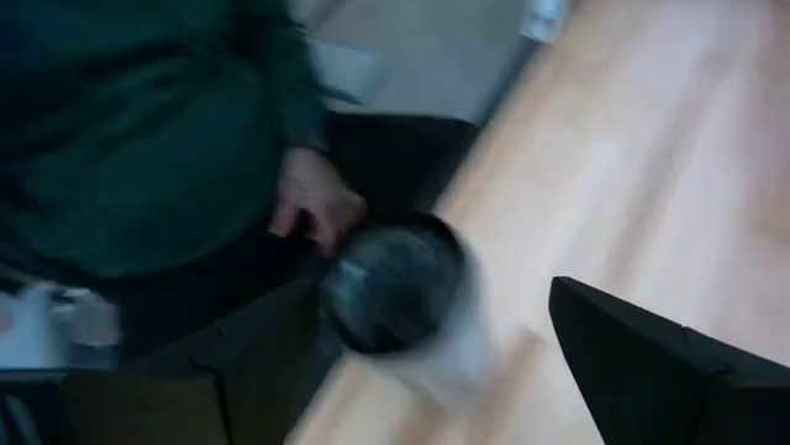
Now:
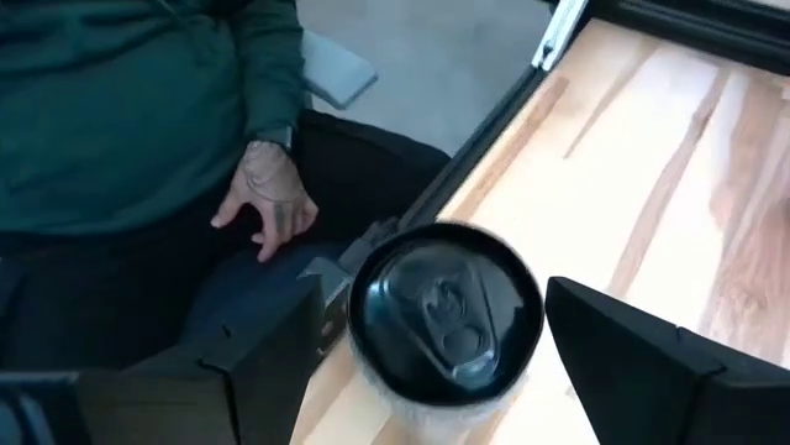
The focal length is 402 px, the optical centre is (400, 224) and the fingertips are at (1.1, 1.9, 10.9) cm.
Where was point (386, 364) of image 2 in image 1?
[360, 340]
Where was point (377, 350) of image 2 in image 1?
[348, 331]
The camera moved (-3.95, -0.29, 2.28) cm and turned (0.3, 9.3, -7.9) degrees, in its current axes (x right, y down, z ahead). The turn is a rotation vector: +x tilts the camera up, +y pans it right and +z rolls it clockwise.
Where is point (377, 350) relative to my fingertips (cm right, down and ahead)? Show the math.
In image 1: (348, 331)
Lens distortion: small
Corrected for the turn = (348, 331) rotated by (-0.3, -9.3, 7.9) degrees = (264, 324)
Parallax in x = 264 - 377 = -113 px
Pixels from centre = 264 - 400 = -136 px
Depth = (focal length × move right - pixels from centre × move ahead) / parallax = (402 × (-3.95) - (-136) × 2.28) / (-113) = (-1587.9 - (-310.08)) / (-113) = -1277.82 / (-113) = 11.3 cm
Right of the camera = (x - centre x) × depth / focal length = (377 - 400) × 11.3 / 402 = -0.6 cm
Down from the camera = (y - centre y) × depth / focal length = (350 - 224) × 11.3 / 402 = 3.5 cm
Offset = (right, down, depth) - fingertips = (-0.6, 3.5, 11.3) - (1.1, 1.9, 10.9) = (-1.7, 1.6, 0.4) cm
Would closing now pinch that exact spot? maybe
